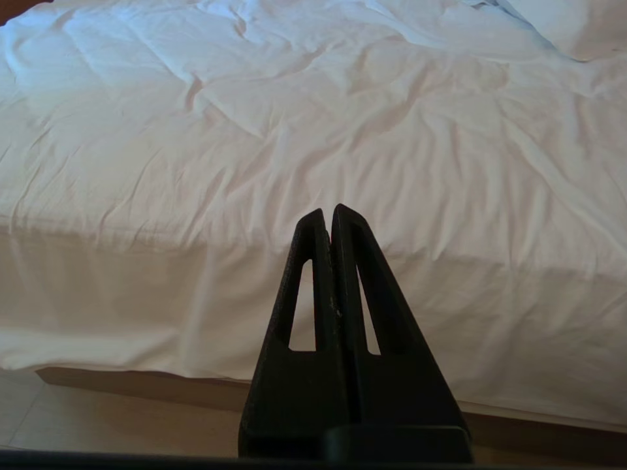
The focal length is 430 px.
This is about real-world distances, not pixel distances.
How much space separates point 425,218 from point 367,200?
60 mm

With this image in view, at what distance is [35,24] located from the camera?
0.81m

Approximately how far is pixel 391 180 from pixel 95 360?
0.46 metres

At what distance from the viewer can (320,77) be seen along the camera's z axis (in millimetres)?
633

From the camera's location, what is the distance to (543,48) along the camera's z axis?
0.70 m

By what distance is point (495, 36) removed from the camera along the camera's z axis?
2.471ft

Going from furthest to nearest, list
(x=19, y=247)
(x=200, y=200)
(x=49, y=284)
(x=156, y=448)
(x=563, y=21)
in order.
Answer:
(x=156, y=448), (x=563, y=21), (x=49, y=284), (x=19, y=247), (x=200, y=200)

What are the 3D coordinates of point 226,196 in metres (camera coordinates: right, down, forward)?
(-0.092, -0.041, 0.446)

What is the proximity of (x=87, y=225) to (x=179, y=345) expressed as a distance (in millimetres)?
193

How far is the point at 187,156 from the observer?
0.48m

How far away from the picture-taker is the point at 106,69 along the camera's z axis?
65.7 centimetres

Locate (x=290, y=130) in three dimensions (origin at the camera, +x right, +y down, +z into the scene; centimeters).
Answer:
(-3.0, -12.8, 52.0)

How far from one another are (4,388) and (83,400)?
186mm

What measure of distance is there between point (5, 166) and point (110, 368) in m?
0.29

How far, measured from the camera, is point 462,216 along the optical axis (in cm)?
42.6

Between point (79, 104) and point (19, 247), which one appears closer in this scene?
point (19, 247)

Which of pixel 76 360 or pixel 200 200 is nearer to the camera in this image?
pixel 200 200

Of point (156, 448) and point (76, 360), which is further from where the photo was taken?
point (156, 448)

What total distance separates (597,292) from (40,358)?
2.221 ft

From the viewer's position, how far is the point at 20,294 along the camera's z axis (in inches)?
21.32

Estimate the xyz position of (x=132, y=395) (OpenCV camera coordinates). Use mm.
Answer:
(-376, 331, 854)

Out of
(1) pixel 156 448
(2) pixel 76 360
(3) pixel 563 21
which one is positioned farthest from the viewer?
(1) pixel 156 448

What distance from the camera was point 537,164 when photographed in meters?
0.47
